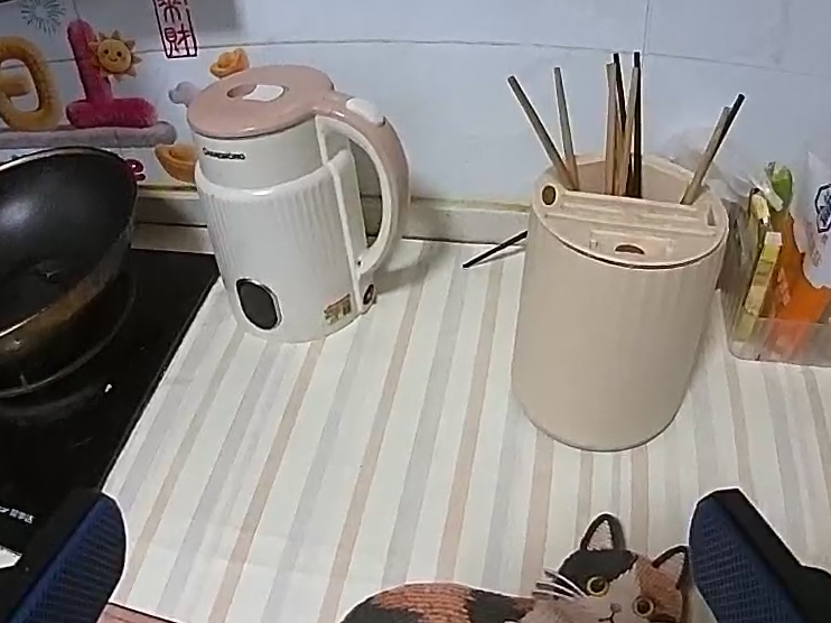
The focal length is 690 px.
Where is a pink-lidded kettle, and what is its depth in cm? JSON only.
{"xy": [291, 203], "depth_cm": 55.0}
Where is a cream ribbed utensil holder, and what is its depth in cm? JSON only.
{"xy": [613, 322], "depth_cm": 43.7}
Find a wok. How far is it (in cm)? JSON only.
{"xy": [6, 261], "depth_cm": 66.9}
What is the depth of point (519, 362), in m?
0.55
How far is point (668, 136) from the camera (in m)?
0.62
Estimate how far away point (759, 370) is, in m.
0.58
